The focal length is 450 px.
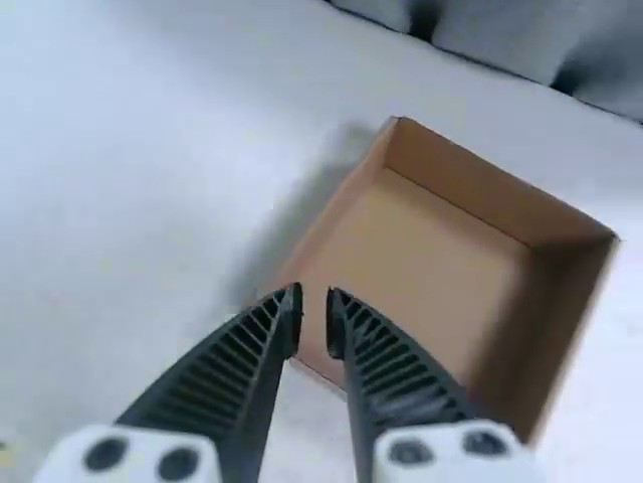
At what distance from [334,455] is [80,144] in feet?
0.88

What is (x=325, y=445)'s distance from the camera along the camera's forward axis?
253 mm

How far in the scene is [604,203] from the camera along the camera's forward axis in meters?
0.34

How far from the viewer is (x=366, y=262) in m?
0.30

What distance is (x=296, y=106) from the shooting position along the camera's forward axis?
0.36m

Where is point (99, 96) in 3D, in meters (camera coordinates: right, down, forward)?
(-0.174, -0.110, 0.343)

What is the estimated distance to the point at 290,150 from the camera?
1.105ft

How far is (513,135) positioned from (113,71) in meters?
0.32

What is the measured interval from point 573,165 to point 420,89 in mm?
133

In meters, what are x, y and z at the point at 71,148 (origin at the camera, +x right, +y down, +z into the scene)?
(-0.182, -0.066, 0.320)

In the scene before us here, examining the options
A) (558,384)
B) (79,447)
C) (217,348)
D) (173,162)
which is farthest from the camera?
(173,162)

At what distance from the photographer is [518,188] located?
0.928 feet

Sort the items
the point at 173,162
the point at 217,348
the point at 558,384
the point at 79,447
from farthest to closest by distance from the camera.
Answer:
the point at 173,162 > the point at 558,384 > the point at 217,348 > the point at 79,447

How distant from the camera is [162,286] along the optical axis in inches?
11.15

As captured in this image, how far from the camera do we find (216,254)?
29.6 centimetres

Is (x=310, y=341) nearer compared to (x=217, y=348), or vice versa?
(x=217, y=348)

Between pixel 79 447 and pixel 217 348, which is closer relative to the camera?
pixel 79 447

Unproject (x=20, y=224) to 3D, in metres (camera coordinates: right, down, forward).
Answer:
(-0.199, -0.011, 0.292)

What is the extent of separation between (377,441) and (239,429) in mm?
25

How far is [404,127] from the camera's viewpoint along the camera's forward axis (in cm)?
29.6

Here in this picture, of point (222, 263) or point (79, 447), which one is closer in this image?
point (79, 447)

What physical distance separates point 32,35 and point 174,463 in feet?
1.37

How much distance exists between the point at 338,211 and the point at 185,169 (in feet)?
0.38
